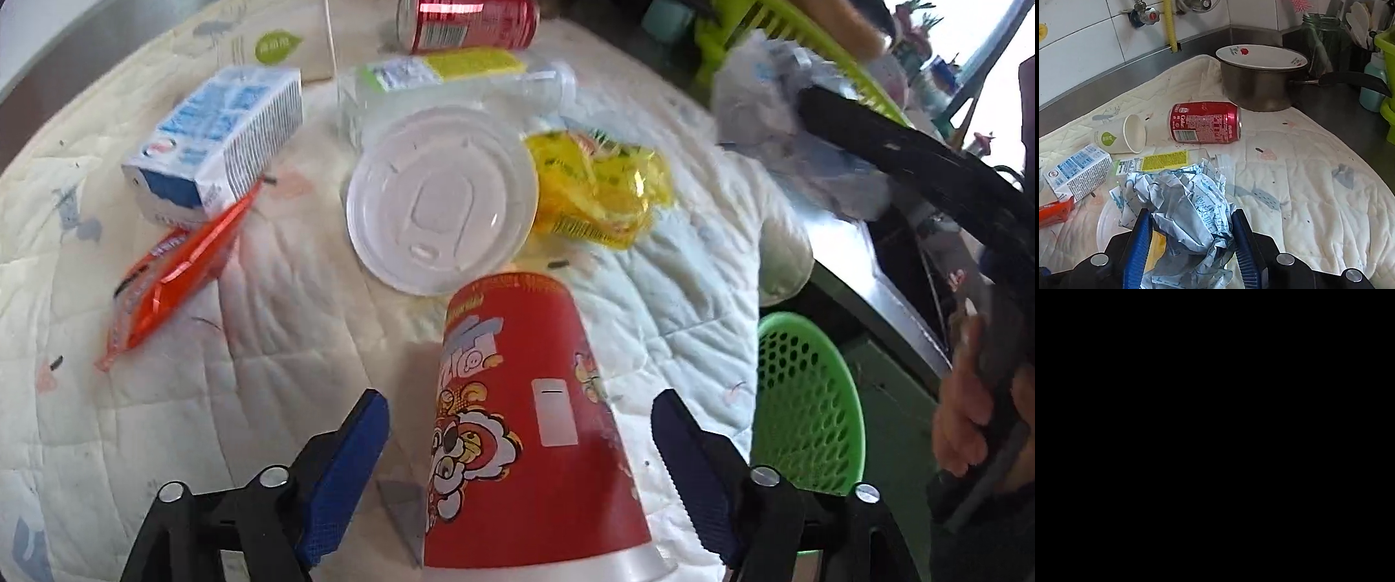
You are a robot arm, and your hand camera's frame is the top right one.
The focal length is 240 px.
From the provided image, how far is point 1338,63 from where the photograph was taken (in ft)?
1.668

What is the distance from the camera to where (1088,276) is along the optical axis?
0.060 m

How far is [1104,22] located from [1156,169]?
0.341 meters

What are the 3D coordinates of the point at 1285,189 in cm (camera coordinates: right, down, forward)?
(9.3, 5.9, 30.6)

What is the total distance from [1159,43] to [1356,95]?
47.9 cm

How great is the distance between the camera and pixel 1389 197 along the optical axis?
0.860ft

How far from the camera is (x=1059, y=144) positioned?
1.340ft

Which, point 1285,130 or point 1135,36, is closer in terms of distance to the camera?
point 1285,130

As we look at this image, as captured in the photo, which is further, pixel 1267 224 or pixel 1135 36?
pixel 1135 36

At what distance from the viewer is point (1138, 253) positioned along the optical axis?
0.266 feet

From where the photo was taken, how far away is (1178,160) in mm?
296

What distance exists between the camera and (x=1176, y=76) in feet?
1.755

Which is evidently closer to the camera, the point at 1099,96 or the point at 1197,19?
the point at 1099,96

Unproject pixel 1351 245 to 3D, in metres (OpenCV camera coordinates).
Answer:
(0.156, 0.110, 0.222)

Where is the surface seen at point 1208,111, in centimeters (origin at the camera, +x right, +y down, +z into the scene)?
(-1.3, -5.0, 36.4)

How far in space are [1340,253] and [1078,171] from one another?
0.367 meters

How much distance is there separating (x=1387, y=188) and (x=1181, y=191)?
1.052 feet

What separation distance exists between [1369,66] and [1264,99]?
0.815 feet

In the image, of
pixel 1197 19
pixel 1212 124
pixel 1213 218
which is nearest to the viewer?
pixel 1213 218

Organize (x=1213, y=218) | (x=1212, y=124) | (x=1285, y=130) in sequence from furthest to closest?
(x=1285, y=130), (x=1212, y=124), (x=1213, y=218)

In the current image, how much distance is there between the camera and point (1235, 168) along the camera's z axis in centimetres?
34.8

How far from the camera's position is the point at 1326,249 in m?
0.227

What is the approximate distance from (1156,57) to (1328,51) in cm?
40.2
